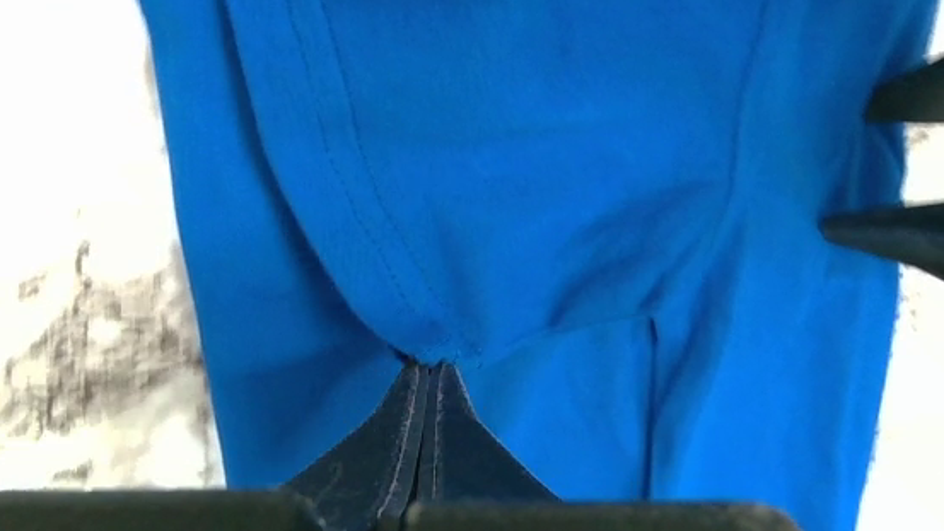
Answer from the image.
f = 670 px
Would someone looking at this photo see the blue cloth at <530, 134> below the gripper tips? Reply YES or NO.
NO.
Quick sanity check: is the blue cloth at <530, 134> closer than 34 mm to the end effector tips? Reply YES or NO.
NO.
